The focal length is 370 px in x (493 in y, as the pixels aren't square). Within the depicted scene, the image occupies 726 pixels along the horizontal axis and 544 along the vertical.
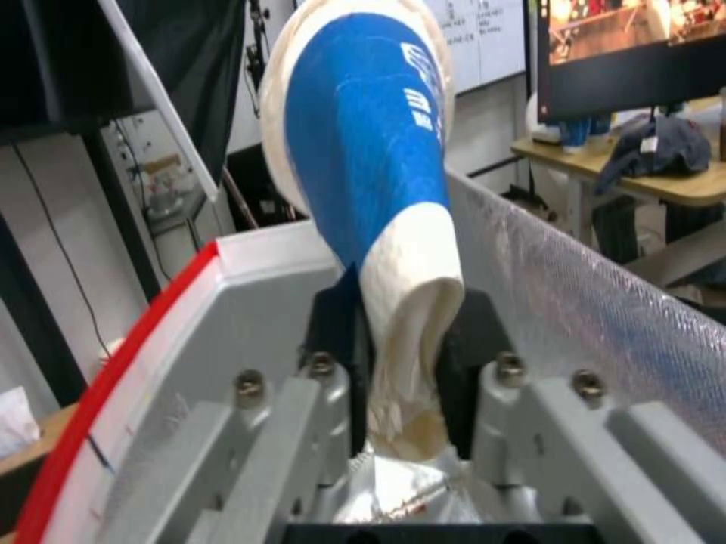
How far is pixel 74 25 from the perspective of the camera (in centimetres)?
84.2

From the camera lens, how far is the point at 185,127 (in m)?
1.05

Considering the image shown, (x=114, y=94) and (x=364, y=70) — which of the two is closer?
(x=364, y=70)

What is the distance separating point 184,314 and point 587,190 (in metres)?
1.29

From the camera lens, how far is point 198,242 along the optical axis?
5.663ft

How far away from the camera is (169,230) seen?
1.62m

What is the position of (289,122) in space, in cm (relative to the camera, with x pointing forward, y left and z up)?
(13.1, 2.7, 4.1)

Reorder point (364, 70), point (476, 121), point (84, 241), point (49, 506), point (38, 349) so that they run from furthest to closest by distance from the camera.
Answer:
point (476, 121) > point (84, 241) > point (38, 349) > point (49, 506) > point (364, 70)

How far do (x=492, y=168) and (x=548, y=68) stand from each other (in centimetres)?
197.7

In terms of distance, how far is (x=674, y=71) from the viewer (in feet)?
3.26

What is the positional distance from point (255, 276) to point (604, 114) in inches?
47.72

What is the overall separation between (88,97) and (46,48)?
142mm

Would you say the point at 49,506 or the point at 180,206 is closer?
the point at 49,506

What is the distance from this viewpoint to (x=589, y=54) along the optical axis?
1068mm

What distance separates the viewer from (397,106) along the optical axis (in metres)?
0.11

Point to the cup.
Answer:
(370,143)

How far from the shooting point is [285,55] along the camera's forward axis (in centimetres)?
13.1

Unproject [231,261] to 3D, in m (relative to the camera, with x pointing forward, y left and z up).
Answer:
(0.265, 0.097, 0.007)
